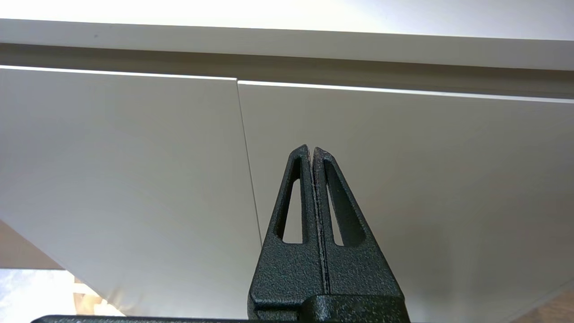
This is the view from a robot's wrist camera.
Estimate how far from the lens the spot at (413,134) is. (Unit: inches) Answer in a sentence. The estimated depth of the spot at (413,134) from the camera is 11.5 in.
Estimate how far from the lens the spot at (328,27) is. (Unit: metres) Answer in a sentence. The spot at (328,27) sits 0.243 m from the camera.
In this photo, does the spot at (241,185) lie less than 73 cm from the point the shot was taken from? Yes.
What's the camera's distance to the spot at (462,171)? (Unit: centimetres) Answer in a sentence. The camera is separated from the spot at (462,171) by 31.7 cm.
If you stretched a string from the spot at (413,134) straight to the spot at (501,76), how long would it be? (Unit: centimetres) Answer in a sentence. From the spot at (413,134) to the spot at (501,76) it is 8.6 cm.
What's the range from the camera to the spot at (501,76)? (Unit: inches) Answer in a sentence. From where the picture was taken, the spot at (501,76) is about 9.9 in away.
